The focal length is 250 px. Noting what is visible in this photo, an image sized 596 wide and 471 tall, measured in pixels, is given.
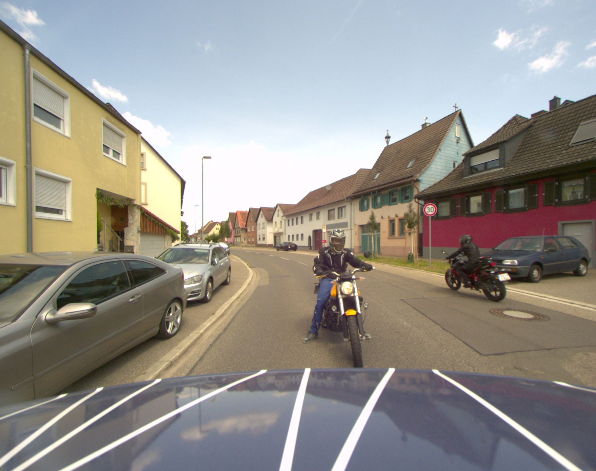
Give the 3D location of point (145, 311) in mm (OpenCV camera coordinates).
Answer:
(-2019, 1018, 3369)

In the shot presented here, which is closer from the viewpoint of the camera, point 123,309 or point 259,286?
point 123,309

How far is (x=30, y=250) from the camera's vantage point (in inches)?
281

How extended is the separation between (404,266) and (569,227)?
7.06 meters

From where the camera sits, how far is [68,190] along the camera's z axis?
8.51m

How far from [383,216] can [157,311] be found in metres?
21.2

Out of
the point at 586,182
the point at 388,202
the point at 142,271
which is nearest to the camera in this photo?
the point at 142,271

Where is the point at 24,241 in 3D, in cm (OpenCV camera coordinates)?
(-713, 17, 683)

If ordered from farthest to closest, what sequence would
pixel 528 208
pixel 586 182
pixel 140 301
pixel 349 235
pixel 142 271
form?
pixel 349 235 → pixel 528 208 → pixel 586 182 → pixel 142 271 → pixel 140 301

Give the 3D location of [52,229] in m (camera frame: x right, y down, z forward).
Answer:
(-7.40, -0.15, 7.89)

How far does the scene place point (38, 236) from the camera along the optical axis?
7.43m

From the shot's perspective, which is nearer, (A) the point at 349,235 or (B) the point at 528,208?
(B) the point at 528,208

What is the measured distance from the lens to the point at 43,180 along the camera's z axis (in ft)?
25.1

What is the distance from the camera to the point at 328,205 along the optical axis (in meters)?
31.7

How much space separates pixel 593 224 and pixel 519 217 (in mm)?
2633

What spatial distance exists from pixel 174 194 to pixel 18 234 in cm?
1632

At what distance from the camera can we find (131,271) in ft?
11.7

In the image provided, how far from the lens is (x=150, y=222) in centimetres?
1427

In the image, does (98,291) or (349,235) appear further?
(349,235)

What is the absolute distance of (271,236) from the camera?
56.9 metres

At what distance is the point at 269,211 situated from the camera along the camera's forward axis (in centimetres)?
5878

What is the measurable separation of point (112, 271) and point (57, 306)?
882mm

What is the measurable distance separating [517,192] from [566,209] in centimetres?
222
